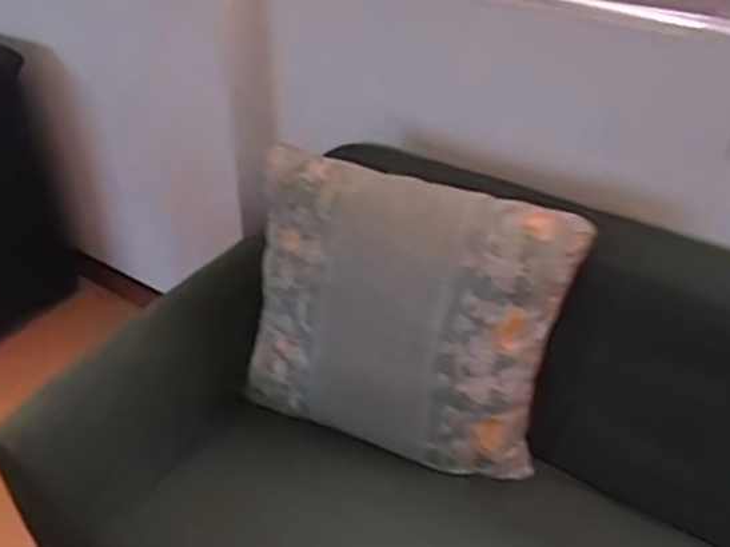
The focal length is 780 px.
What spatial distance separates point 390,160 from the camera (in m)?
1.48

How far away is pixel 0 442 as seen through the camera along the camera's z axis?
112.7cm

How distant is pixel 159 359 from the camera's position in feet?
4.09

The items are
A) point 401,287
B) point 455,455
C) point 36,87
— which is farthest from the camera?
point 36,87

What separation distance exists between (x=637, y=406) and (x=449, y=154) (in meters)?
0.53

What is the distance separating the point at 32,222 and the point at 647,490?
1621 millimetres

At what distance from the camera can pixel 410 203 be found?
45.79 inches

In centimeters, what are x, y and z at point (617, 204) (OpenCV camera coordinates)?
(40.8, -11.1, 127.6)

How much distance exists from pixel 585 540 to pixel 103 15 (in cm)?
141.2

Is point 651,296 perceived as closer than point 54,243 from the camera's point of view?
Yes

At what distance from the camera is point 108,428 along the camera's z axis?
1175 mm

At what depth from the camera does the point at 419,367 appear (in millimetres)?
1174

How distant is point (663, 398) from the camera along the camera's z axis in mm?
1215

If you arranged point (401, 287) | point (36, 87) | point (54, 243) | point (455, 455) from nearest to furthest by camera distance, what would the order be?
point (401, 287) → point (455, 455) → point (36, 87) → point (54, 243)

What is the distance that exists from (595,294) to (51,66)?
1.34m

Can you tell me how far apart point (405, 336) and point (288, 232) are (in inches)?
9.67

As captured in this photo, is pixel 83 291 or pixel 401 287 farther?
pixel 83 291

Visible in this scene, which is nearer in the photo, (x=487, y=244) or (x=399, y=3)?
(x=487, y=244)

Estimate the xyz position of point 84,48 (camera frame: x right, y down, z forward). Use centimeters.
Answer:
(-65.1, -52.3, 178.8)

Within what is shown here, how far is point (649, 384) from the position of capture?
3.992ft

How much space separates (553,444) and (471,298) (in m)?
0.35

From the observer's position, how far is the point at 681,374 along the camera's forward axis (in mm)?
1194

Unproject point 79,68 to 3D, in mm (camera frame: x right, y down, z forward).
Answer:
(-679, -487, 1828)
